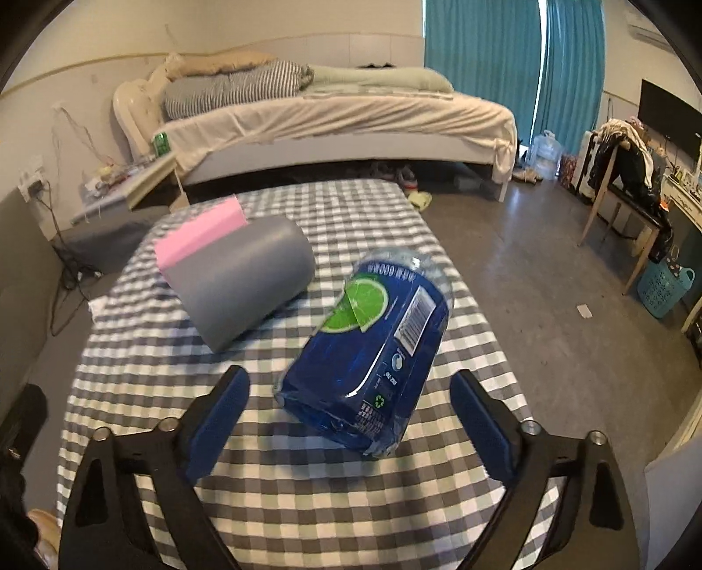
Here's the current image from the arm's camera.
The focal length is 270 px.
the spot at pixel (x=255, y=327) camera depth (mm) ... 202
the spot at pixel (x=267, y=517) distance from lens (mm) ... 107
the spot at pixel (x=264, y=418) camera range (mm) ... 152
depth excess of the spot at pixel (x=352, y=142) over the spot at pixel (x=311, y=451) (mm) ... 1004
